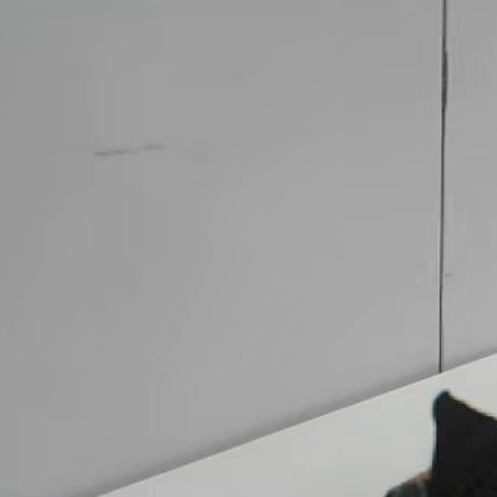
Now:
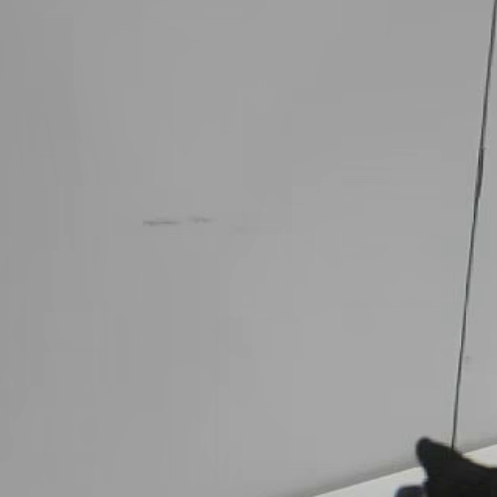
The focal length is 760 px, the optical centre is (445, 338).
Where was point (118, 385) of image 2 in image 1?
[91, 325]
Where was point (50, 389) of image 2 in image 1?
[20, 333]
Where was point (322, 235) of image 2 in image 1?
[285, 155]
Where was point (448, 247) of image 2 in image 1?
[417, 160]
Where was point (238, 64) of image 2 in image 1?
out of view
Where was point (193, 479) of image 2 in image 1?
[179, 414]
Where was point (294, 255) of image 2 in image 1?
[258, 178]
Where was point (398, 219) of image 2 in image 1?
[363, 133]
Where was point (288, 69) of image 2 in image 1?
out of view
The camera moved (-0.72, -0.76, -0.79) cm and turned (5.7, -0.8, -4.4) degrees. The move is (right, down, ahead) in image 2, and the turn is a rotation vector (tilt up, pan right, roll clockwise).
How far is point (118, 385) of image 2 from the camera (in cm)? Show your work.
Match in image 1: (91, 325)
Lens distortion: small
Without the rotation = (91, 325) rotated by (-5.7, 0.8, 4.4) degrees = (102, 374)
Parallax in x = 102 - 118 = -16 px
Pixels from centre = 102 - 445 = -343 px
Depth = (focal length · move right - pixels from centre · move ahead) / parallax = (760 · (-0.72) - (-343) · (-0.79)) / (-16) = (-547.2 - 270.97) / (-16) = -818.17 / (-16) = 51.1 cm
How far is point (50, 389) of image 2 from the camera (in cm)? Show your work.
Match in image 1: (20, 333)
Lens distortion: small
Without the rotation = (20, 333) rotated by (-5.7, 0.8, 4.4) degrees = (32, 376)
Parallax in x = 32 - 50 = -18 px
Pixels from centre = 32 - 445 = -413 px
Depth = (focal length · move right - pixels from centre · move ahead) / parallax = (760 · (-0.72) - (-413) · (-0.79)) / (-18) = (-547.2 - 326.27) / (-18) = -873.47 / (-18) = 48.5 cm
